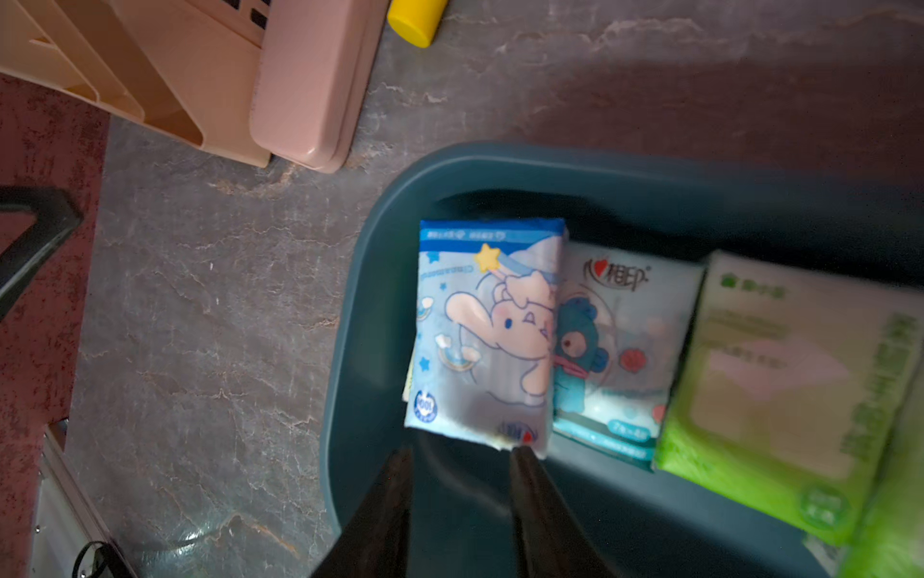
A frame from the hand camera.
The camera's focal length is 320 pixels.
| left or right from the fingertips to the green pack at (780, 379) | Right. |
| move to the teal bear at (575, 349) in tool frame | Right: 4 cm, up: 1 cm, forward: 4 cm. |
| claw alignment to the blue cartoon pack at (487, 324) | Right: 1 cm, up: 3 cm. |
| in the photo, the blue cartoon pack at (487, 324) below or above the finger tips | Above. |
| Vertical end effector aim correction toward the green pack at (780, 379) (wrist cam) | Up. |
